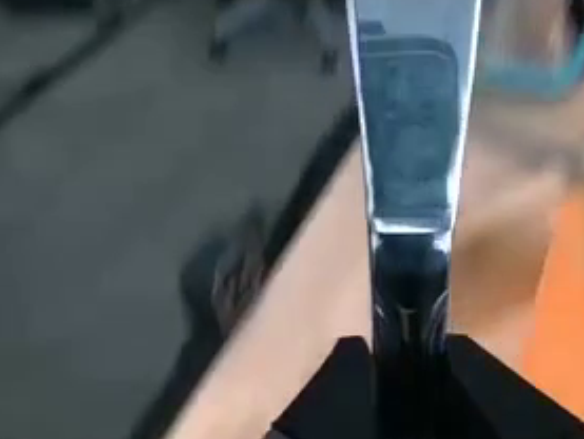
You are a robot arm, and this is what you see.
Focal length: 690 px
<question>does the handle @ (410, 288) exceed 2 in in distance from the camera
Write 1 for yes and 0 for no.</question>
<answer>1</answer>
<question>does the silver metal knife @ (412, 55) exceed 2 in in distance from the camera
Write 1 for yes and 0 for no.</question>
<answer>1</answer>
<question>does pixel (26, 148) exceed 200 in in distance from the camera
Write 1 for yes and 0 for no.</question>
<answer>0</answer>
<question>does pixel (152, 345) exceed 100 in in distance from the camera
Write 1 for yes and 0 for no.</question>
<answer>0</answer>
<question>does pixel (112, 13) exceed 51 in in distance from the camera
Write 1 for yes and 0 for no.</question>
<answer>1</answer>
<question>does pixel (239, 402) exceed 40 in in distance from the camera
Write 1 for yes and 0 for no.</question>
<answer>0</answer>
